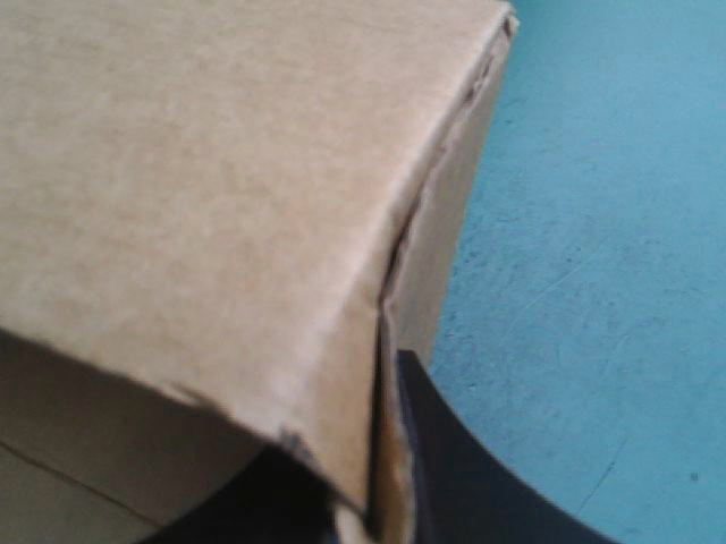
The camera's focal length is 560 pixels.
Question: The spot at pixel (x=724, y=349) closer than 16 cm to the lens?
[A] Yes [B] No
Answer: B

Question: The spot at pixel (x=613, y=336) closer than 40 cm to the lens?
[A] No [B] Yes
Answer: B

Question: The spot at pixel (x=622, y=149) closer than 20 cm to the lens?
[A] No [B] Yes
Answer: A

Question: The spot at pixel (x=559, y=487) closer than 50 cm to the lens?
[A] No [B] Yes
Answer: B

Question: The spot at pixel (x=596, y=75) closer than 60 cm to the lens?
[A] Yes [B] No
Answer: A

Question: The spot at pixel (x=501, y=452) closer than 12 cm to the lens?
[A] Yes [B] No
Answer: B

